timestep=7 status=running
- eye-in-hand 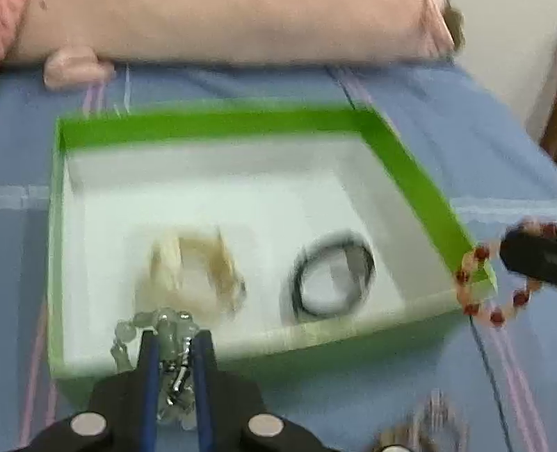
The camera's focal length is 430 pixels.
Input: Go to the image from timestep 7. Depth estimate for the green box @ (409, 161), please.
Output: about 34.2 cm
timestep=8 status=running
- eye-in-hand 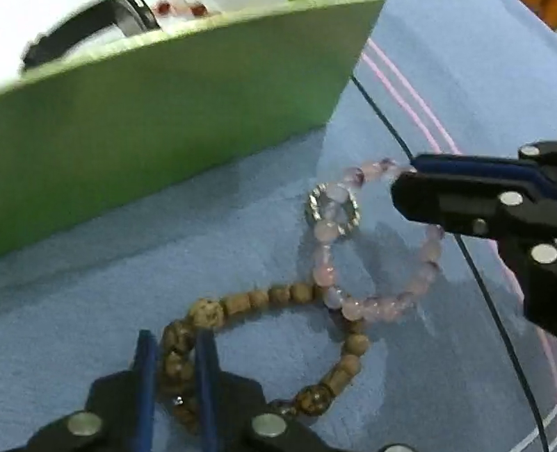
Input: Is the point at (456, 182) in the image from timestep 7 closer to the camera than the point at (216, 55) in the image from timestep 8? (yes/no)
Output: no
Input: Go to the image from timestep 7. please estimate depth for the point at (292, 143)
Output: about 38.0 cm
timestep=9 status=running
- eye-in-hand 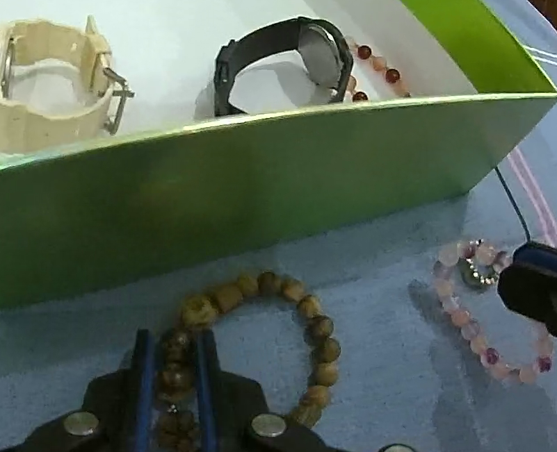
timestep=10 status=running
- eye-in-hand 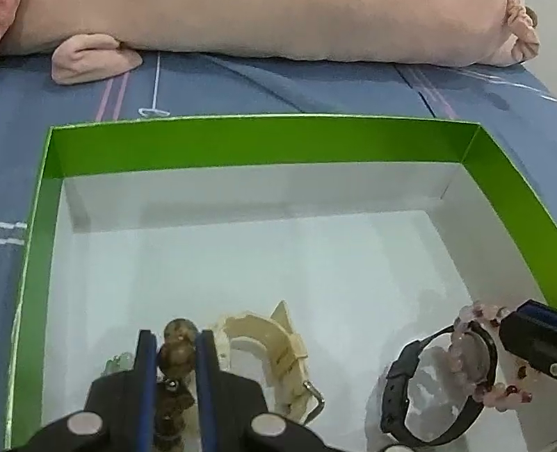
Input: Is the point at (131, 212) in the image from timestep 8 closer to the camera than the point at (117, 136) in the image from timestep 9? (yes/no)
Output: no
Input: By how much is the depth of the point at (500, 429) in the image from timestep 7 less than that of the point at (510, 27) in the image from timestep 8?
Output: 6.2 cm
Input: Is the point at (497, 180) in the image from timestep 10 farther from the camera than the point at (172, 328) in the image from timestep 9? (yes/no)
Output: yes
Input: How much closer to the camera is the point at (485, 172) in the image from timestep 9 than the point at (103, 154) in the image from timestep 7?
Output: 13.2 cm
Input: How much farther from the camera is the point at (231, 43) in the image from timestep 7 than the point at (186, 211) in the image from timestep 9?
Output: 38.3 cm
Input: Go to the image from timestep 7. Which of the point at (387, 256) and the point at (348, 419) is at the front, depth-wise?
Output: the point at (348, 419)
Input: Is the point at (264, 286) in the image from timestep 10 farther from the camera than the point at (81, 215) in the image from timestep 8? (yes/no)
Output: yes
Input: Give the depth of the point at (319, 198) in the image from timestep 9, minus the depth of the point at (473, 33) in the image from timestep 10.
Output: -29.7 cm
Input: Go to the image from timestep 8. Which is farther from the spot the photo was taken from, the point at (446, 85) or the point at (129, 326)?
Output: the point at (446, 85)
